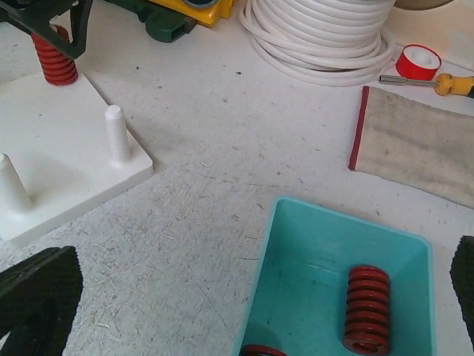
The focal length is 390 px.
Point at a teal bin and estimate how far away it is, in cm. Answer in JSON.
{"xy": [313, 244], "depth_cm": 28.6}
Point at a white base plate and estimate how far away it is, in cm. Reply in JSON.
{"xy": [48, 127], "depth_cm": 33.7}
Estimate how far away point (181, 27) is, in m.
0.460
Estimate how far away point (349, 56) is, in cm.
44.5
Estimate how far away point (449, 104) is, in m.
0.466
